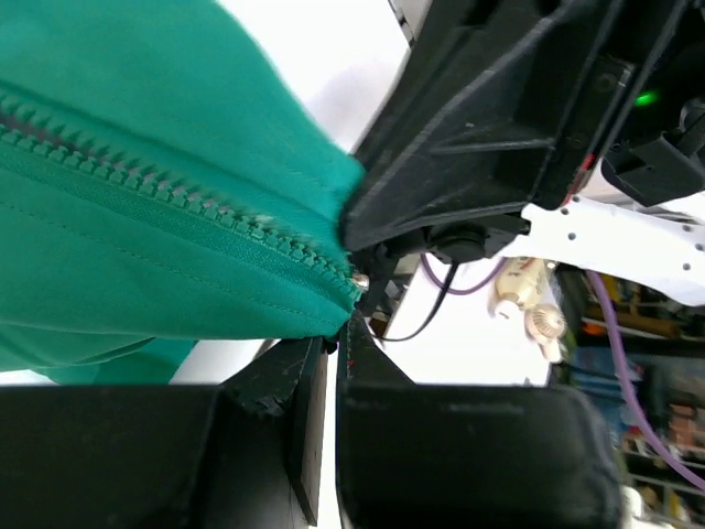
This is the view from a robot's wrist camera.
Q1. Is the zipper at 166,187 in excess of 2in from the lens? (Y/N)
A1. Y

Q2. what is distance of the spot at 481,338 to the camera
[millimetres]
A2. Approximately 659mm

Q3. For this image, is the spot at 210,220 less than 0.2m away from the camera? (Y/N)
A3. Y

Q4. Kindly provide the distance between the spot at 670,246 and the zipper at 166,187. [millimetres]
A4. Approximately 388mm

